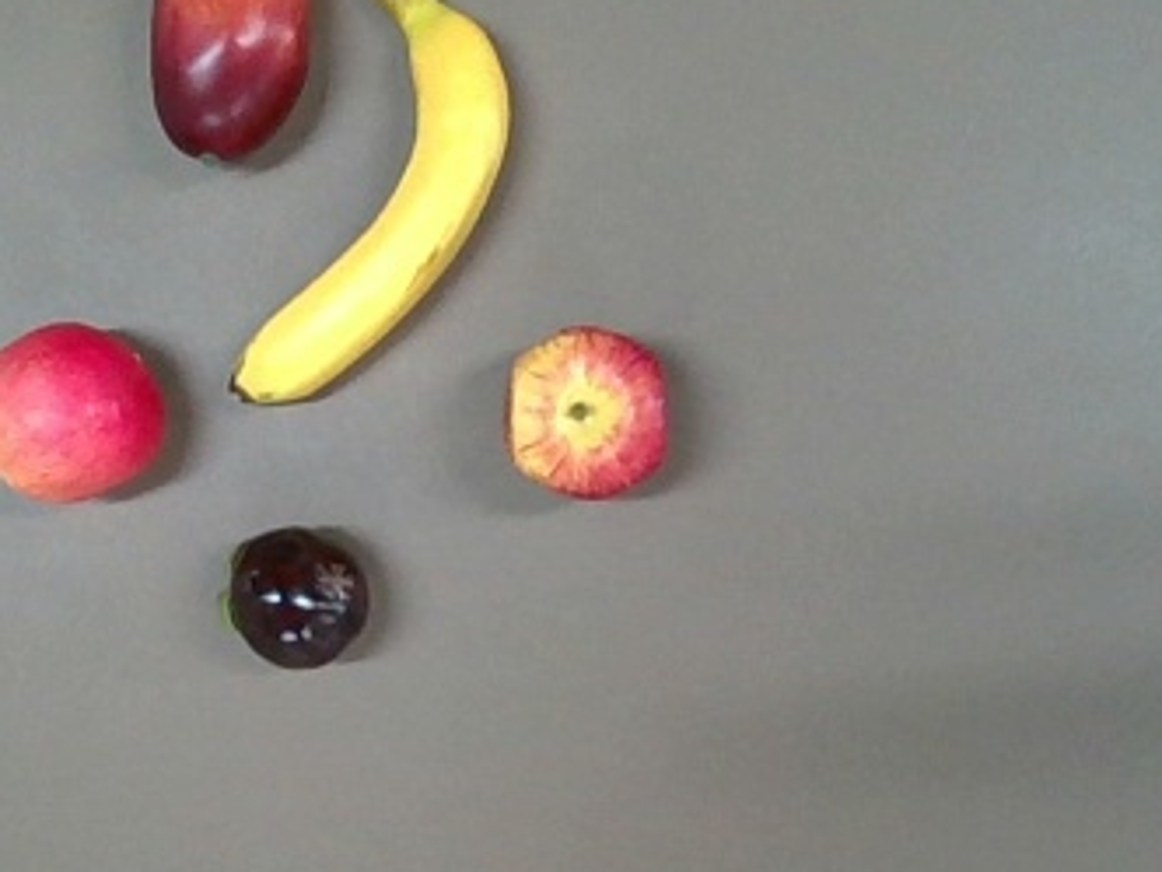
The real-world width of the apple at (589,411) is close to 6 centimeters.
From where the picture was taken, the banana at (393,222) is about 56 centimeters away.
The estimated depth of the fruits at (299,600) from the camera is 57 centimeters.
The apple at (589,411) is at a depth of 53 centimeters.
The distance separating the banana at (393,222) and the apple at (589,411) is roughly 12 centimeters.
